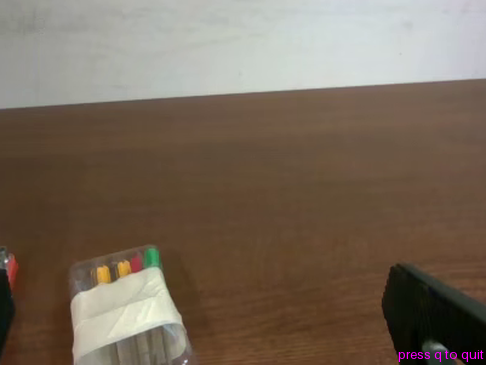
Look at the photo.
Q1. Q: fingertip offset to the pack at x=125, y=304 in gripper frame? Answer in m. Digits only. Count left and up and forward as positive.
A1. (0.049, -0.130, 0.112)

